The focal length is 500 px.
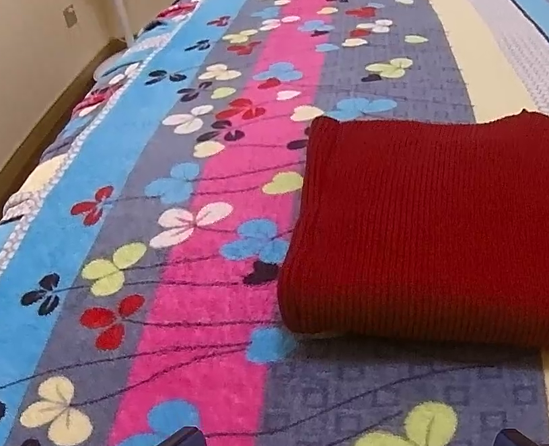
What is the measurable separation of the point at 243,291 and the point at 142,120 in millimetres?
381

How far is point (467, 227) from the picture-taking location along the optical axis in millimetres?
383

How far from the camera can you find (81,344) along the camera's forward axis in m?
0.408

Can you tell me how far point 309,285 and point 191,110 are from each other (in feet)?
1.407

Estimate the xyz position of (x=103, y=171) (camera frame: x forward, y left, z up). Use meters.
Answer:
(0.611, 0.217, 0.070)

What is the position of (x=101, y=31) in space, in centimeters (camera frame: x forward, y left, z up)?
(214.7, 82.7, 91.5)

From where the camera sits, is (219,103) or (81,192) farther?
(219,103)

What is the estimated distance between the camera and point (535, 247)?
0.360 m

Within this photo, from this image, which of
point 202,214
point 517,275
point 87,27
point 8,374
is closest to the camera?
point 517,275

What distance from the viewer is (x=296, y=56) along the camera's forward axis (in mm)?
791

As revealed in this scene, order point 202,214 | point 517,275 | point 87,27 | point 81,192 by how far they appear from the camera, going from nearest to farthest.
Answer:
point 517,275
point 202,214
point 81,192
point 87,27

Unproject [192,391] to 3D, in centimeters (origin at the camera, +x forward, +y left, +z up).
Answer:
(35.9, 6.4, -12.3)

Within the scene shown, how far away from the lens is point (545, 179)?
0.419 metres

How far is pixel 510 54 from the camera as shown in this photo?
29.03 inches

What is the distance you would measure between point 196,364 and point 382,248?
6.66 inches

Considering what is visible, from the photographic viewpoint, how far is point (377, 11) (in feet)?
3.054

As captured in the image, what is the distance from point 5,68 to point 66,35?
0.413m

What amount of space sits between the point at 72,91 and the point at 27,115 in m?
0.318

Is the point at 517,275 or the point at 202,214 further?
the point at 202,214

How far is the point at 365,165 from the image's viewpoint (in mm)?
462

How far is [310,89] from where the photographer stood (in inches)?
27.31

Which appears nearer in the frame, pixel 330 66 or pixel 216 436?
pixel 216 436

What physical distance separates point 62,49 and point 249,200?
5.852ft
